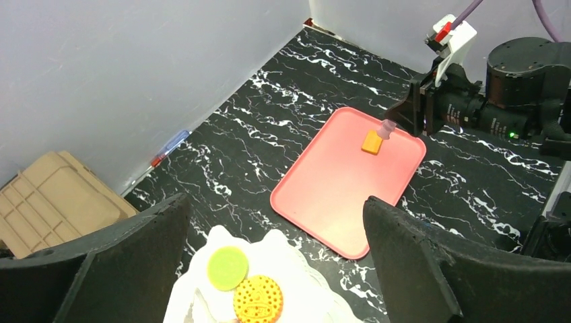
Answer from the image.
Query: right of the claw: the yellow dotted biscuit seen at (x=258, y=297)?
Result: No.
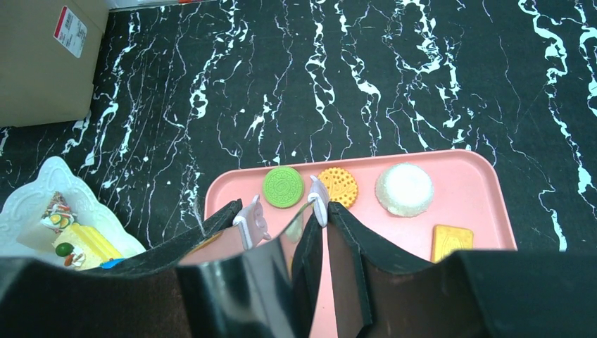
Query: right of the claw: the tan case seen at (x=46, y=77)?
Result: No.
